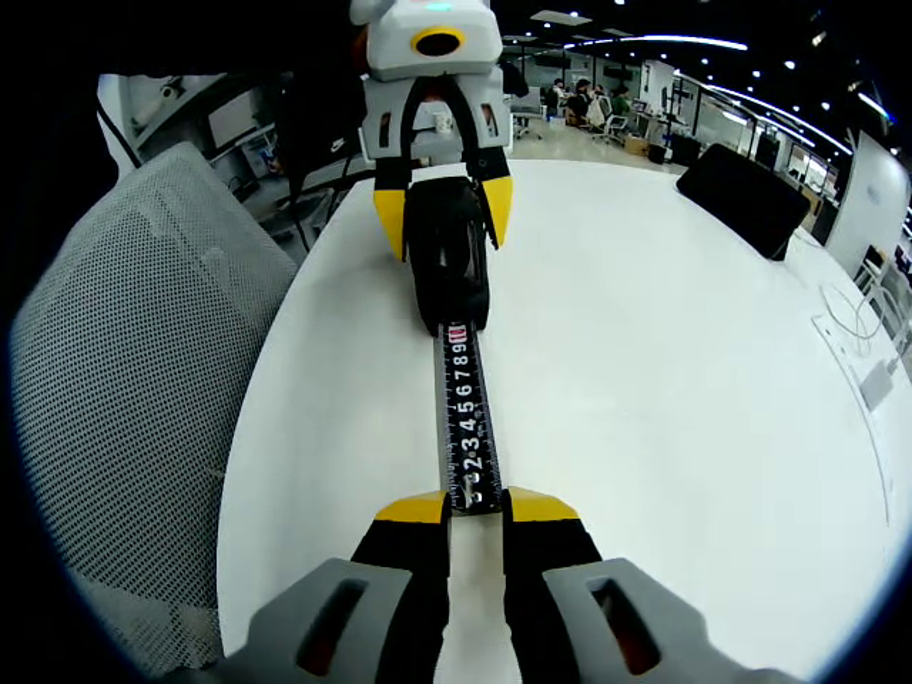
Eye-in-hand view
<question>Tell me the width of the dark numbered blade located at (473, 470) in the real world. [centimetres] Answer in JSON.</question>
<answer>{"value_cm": 2.2}</answer>
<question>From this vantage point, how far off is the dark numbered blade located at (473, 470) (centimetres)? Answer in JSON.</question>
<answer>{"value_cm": 12.4}</answer>
